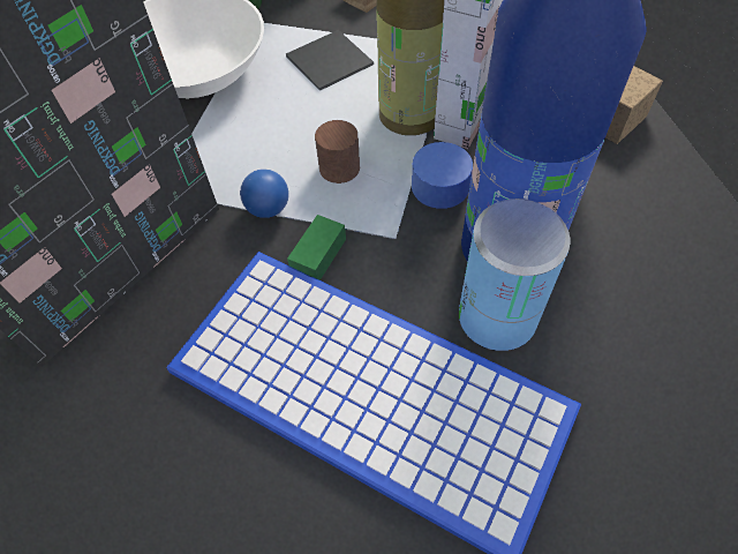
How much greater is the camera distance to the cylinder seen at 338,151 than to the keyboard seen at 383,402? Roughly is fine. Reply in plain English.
by 4 in
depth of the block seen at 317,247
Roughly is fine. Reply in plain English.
Close to 22 in.
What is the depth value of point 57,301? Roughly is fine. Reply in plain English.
It's about 19 in away.
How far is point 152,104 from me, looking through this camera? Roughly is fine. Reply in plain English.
Somewhere near 18 in.
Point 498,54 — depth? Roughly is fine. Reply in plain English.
It's roughly 15 in from the lens.
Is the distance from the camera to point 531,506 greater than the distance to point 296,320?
no
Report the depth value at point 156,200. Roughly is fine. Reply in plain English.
Estimated at 21 in.
